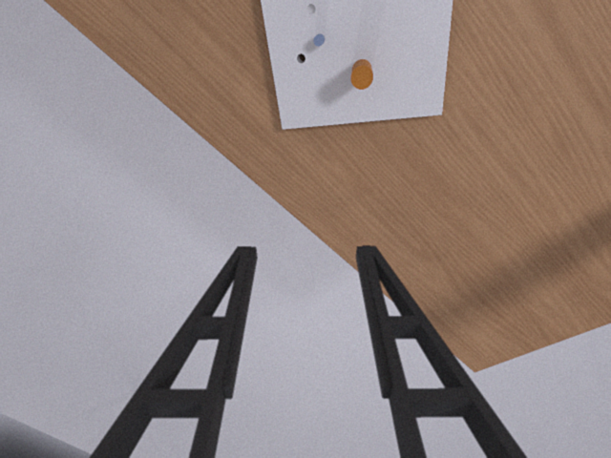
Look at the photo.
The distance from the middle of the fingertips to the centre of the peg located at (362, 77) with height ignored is 2 cm.
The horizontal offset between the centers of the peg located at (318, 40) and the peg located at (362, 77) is 4 cm.
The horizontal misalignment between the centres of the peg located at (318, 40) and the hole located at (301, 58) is 2 cm.
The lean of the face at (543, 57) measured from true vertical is 90°.
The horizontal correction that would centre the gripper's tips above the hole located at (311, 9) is 7 cm.
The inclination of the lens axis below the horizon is 55°.
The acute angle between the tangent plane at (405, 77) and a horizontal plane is 0°.
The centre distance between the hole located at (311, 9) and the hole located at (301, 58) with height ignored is 4 cm.
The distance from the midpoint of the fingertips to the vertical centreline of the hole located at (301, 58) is 4 cm.
